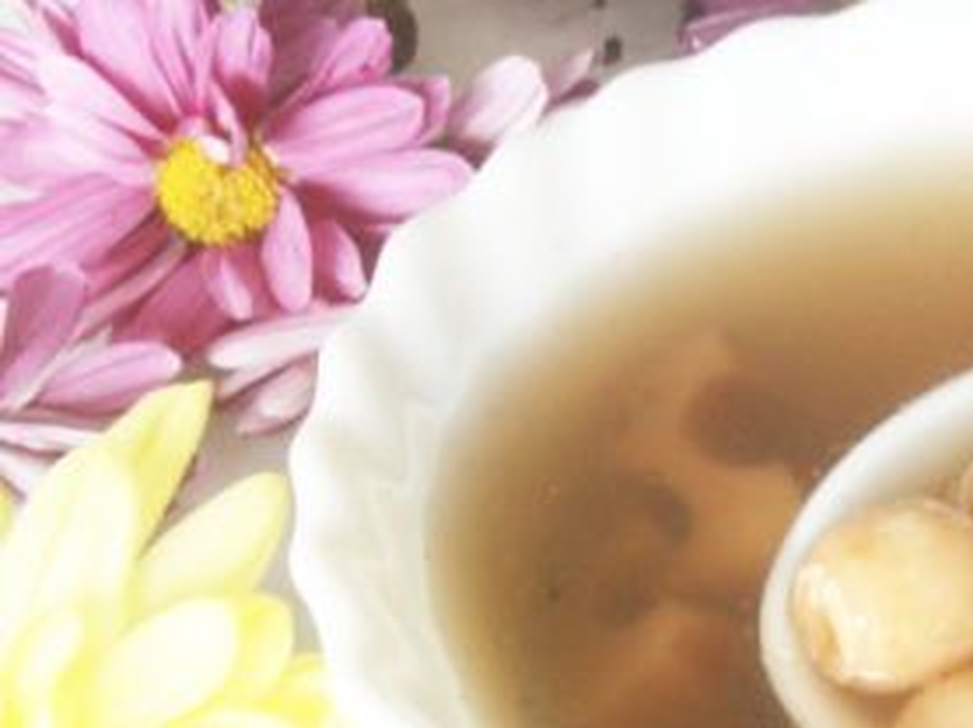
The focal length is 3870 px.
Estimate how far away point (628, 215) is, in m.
0.334
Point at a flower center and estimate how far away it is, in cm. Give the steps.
Location: (218, 194)
Edge pixels: (159, 187), (278, 201)
Apparent size = √((278 - 159)² + (201 - 187)²) = 120 px
Actual size ≈ 1.1 cm
Distance from the camera = focal length · actual size / apparent size = 3870 · 1.1 / 120 = 35.5 cm
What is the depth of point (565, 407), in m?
0.324
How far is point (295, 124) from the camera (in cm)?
35.7
